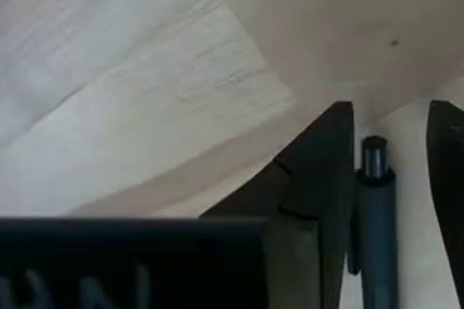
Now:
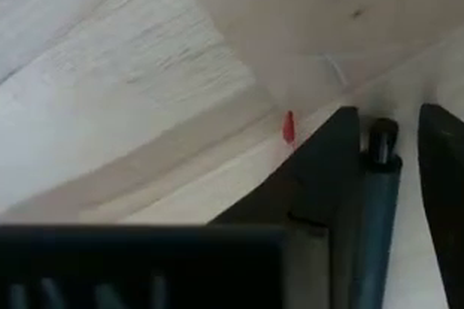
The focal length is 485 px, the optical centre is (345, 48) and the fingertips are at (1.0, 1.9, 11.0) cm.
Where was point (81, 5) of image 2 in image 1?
[142, 29]
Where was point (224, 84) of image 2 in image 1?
[268, 105]
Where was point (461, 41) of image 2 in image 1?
out of view
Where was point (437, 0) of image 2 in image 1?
out of view
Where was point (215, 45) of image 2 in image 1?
[260, 69]
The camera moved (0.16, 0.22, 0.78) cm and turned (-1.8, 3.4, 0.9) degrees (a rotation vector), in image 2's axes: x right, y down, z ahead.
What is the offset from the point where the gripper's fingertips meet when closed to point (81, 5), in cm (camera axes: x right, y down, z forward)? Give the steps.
Match in image 1: (142, 29)
Lens distortion: small
Without the rotation = (142, 29) rotated by (1.8, -3.4, -0.9) degrees = (106, 16)
Disparity in x = 106 − 81 = 25 px
Pixels from centre = 106 − 345 = -239 px
Depth = (focal length × move right − pixels from centre × move ahead) ÷ disparity = (485 × 0.16 − (-239) × 0.78) ÷ 25 = (77.6 − (-186.42)) ÷ 25 = 264.02 ÷ 25 = 10.6 cm
Right of the camera = (x − centre x) × depth ÷ focal length = (81 − 345) × 10.6 ÷ 485 = -5.8 cm
Down from the camera = (y − centre y) × depth ÷ focal length = (5 − 48) × 10.6 ÷ 485 = -0.9 cm
From the fingertips = (right, down, depth) − fingertips = (-5.8, -0.9, 10.6) − (1.0, 1.9, 11.0) = (-6.8, -2.8, -0.4) cm
If I closed now, would that point be between the fingertips? no
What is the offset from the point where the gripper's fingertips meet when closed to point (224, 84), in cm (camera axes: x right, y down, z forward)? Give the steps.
Match in image 1: (268, 105)
Lens distortion: small
Without the rotation = (268, 105) rotated by (1.8, -3.4, -0.9) degrees = (239, 92)
Disparity in x = 239 − 224 = 15 px
Pixels from centre = 239 − 345 = -106 px
Depth = (focal length × move right − pixels from centre × move ahead) ÷ disparity = (485 × 0.16 − (-106) × 0.78) ÷ 15 = (77.6 − (-82.68)) ÷ 15 = 160.28 ÷ 15 = 10.7 cm
Right of the camera = (x − centre x) × depth ÷ focal length = (224 − 345) × 10.7 ÷ 485 = -2.7 cm
Down from the camera = (y − centre y) × depth ÷ focal length = (84 − 48) × 10.7 ÷ 485 = 0.8 cm
From the fingertips = (right, down, depth) − fingertips = (-2.7, 0.8, 10.7) − (1.0, 1.9, 11.0) = (-3.7, -1.1, -0.3) cm
If I closed now, would that point be between the fingertips? maybe
